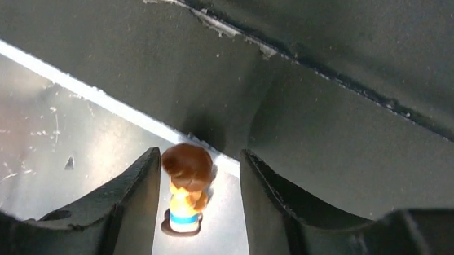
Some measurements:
The lateral offset of the brown-headed figurine from the gripper fingertips is 0.5 cm left.
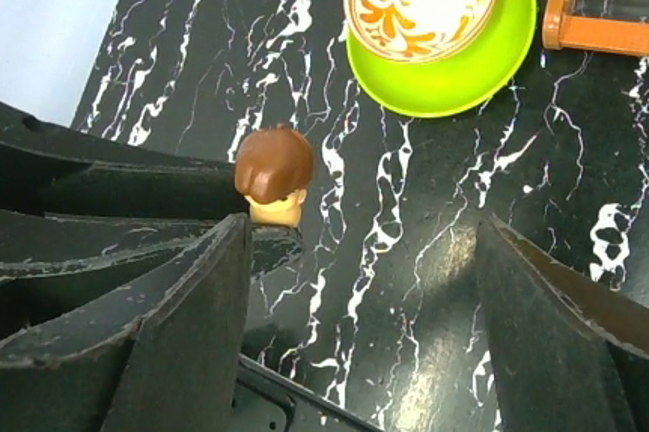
The lateral offset of the green plate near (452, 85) from the gripper fingertips is 6.5 cm right.
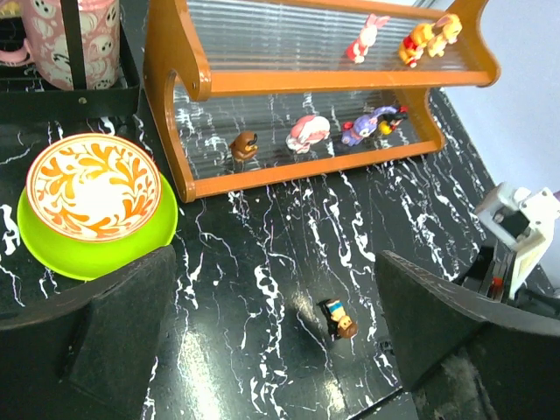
The lateral offset of the pink figurine near (359, 48) from the gripper fingertips is 9.1 cm right.
